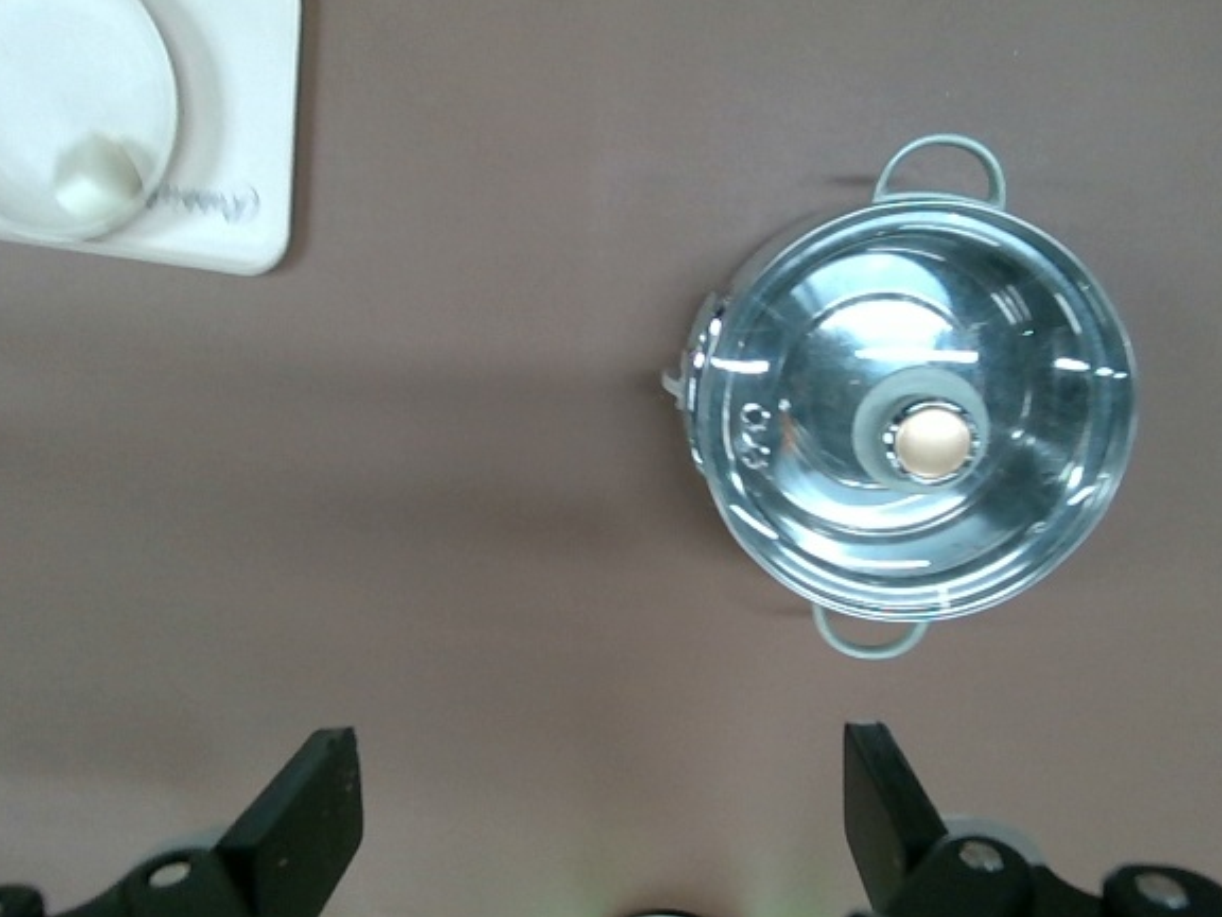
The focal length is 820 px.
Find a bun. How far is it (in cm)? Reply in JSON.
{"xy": [94, 181], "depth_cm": 55.7}
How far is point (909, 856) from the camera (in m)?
0.113
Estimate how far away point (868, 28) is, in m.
0.539
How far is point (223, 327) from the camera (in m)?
0.619
